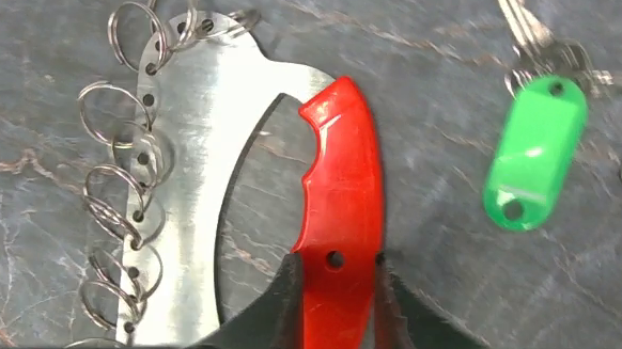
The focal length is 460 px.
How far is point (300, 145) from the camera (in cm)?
15.5
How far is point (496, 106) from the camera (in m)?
0.15
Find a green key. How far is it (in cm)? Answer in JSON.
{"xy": [548, 111], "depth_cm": 13.9}
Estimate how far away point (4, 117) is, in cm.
16.5
